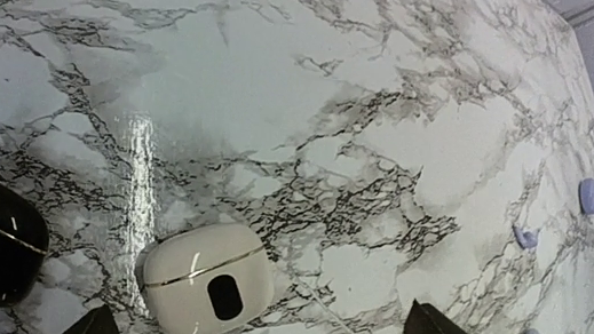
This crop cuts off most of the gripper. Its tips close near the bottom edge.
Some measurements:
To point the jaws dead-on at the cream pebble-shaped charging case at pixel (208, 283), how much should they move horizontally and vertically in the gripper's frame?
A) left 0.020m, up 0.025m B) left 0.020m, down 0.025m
B

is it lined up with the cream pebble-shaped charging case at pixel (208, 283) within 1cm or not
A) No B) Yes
A

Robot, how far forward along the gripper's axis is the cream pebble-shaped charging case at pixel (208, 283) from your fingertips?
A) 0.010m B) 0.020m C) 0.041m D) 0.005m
C

